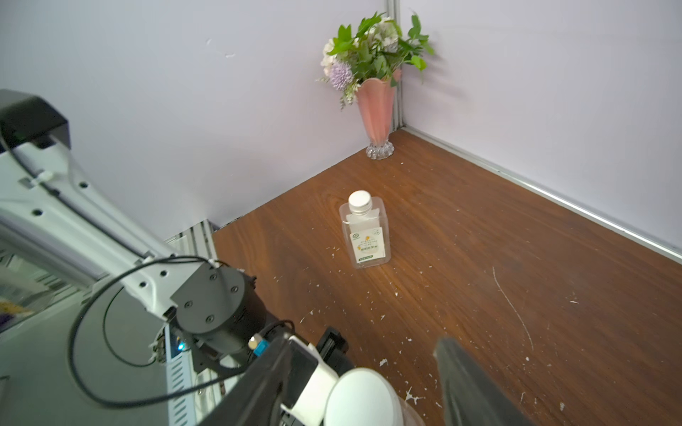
**Question:** If you want to line up with the white bottle cap at (361, 198), is it a left or a right move?
**Answer:** right

**Question:** How far ahead of your fingertips is the white bottle cap at (361, 198), counting only the way the gripper faces? No need to be exact. Write numbers in words.
**Answer:** thirty-two centimetres

